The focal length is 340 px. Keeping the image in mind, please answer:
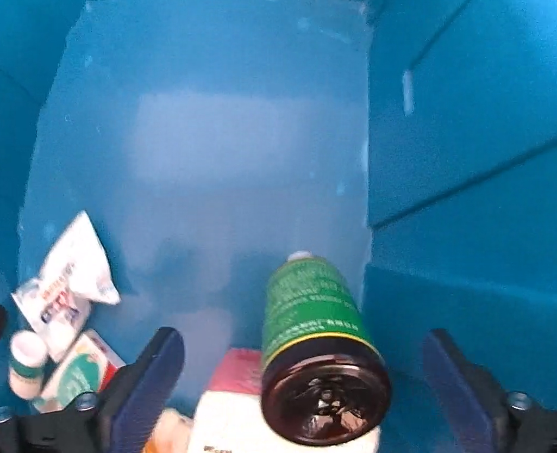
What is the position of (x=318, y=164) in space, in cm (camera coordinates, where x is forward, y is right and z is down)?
(24.3, 2.9, -4.6)

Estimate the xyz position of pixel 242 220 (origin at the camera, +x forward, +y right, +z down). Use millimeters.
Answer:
(238, -26, -4)

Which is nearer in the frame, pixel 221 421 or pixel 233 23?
pixel 221 421

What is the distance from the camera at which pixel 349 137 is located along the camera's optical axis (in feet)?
0.809

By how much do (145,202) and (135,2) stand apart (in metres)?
0.204

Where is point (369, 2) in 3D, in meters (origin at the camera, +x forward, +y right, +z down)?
(0.249, 0.079, -0.206)

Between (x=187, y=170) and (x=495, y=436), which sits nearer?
(x=495, y=436)

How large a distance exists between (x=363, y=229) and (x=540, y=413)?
0.189 m

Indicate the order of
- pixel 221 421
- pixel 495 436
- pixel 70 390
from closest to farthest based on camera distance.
pixel 495 436 → pixel 221 421 → pixel 70 390

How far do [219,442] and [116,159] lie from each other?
21.2 centimetres

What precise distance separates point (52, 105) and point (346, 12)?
11.01 inches

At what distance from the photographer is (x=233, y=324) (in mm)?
229

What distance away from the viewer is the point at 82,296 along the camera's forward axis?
0.718ft

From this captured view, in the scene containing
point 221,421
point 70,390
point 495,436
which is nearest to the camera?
point 495,436

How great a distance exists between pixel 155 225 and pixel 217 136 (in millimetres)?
80

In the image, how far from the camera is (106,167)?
239 mm

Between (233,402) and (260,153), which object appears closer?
(233,402)

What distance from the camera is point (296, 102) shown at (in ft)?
0.812

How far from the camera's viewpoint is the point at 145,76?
0.806 ft

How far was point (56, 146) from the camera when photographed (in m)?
0.238

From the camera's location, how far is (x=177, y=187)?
23.9 centimetres

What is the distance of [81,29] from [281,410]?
14.00 inches

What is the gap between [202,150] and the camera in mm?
242
